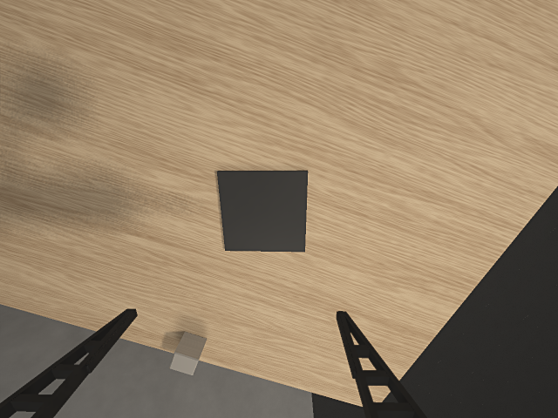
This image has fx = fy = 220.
**depth from camera for the cube @ x=187, y=353
A rough figure will do.**
285mm

**depth from camera for the tile @ x=263, y=210
A rough figure will do.**
241mm

**depth from camera for pixel x=269, y=217
A rough figure will do.**
243mm

**depth from camera for pixel x=156, y=206
A rough figure will do.**
249mm

**depth from camera for pixel x=434, y=385
A rough figure will do.**
1314mm

